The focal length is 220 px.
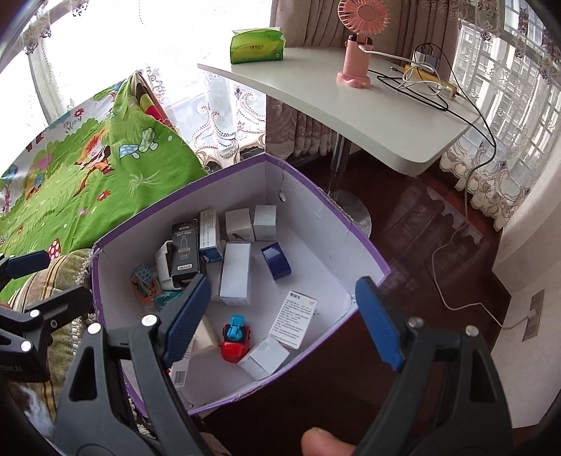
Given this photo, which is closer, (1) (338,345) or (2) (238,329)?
(2) (238,329)

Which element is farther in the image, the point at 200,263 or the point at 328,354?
the point at 328,354

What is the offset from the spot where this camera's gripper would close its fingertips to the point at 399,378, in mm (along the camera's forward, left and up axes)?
(-85, -33, -11)

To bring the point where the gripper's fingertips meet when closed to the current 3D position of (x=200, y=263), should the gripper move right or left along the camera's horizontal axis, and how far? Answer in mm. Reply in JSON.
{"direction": "left", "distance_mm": 105}

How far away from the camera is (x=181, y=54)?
53.1 cm

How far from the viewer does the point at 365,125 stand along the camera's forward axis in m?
0.212

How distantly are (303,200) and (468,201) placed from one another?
1.355 m

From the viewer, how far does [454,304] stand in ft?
2.507

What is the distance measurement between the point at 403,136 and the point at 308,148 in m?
0.938

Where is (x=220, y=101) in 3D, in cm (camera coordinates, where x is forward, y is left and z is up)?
(74.2, 25.4, 46.2)

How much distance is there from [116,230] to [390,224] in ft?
3.936

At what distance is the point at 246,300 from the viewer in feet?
0.850

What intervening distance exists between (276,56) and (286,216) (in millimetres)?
399

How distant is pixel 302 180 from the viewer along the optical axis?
0.932 feet

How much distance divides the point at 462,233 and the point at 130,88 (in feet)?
5.638

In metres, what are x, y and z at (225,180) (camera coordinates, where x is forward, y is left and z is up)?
(0.301, 0.084, 0.054)

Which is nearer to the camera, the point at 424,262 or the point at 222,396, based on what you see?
the point at 222,396

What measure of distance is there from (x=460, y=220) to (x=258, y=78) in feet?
4.880

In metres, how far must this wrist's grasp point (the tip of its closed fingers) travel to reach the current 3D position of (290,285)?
0.188

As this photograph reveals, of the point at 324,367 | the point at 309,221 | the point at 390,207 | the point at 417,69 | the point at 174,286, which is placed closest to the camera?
the point at 174,286

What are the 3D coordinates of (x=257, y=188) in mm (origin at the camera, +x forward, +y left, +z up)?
(353, 44, 49)

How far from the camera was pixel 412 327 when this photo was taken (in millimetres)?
64

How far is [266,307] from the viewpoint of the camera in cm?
28.4

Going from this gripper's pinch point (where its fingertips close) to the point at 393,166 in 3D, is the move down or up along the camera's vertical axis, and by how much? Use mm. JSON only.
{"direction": "up", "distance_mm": 88}

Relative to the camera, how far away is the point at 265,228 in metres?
0.324

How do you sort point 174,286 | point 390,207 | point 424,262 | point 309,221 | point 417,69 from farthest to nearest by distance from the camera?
point 390,207 > point 424,262 > point 417,69 > point 309,221 > point 174,286

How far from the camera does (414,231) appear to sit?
107.3cm
